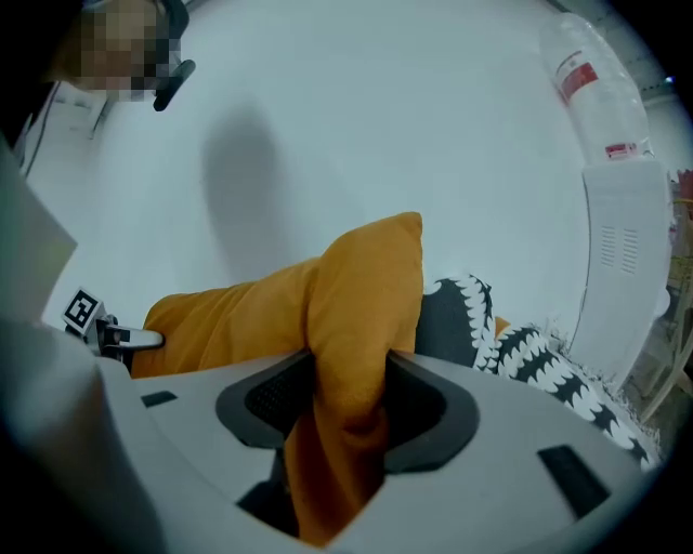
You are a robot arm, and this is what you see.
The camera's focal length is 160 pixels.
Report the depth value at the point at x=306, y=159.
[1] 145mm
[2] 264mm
2
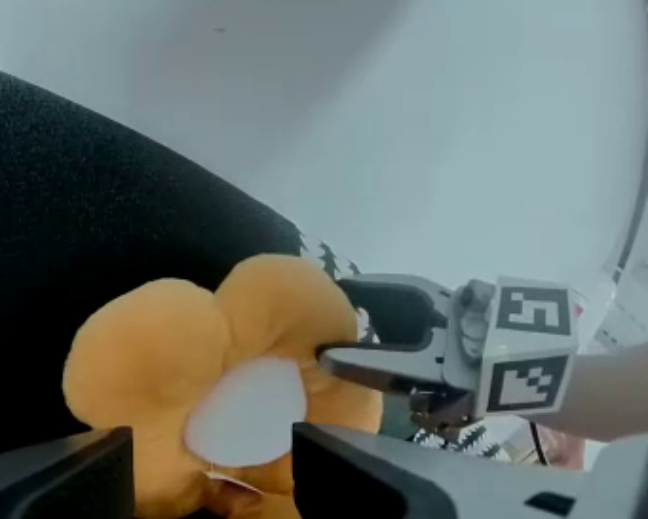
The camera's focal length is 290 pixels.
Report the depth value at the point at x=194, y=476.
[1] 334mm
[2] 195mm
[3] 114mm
2
